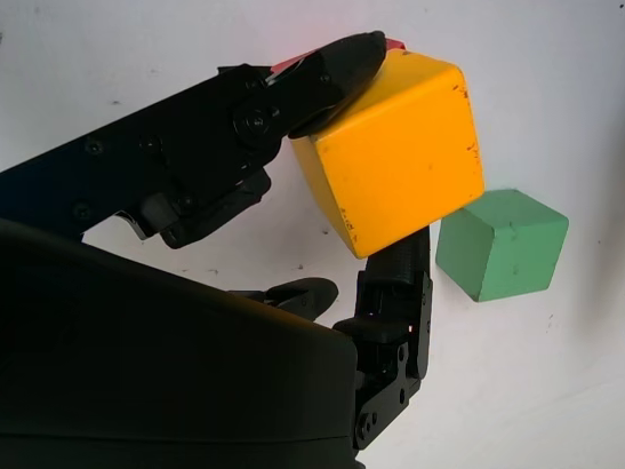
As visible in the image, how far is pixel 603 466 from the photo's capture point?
0.508m

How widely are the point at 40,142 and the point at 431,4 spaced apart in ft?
0.616

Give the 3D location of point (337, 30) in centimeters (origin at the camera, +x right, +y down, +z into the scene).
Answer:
(1.2, -9.4, 20.4)

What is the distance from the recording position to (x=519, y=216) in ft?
0.793

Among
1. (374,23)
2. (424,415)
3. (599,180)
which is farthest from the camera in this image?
(424,415)

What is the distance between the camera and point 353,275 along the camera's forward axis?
0.896 feet

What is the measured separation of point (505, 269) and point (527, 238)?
0.065 ft

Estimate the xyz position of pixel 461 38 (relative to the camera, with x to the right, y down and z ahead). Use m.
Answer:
(0.075, -0.099, 0.223)

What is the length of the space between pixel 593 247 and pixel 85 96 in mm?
341

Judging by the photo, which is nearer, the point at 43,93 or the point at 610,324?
the point at 43,93

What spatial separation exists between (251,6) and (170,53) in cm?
4.0

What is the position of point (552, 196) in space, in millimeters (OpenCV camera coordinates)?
(158, -25, 292)

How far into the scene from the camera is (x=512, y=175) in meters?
0.274

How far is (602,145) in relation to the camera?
0.284 metres

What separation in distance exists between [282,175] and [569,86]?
0.576 feet

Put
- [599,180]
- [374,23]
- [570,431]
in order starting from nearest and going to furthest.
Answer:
[374,23]
[599,180]
[570,431]

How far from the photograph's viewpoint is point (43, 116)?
7.35 inches

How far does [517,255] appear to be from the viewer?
23.9 centimetres

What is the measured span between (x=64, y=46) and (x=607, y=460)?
0.635 metres

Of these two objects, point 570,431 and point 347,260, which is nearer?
point 347,260

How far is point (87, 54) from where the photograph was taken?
18.1 cm

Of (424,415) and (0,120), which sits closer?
(0,120)

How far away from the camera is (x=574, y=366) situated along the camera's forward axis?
0.394 metres
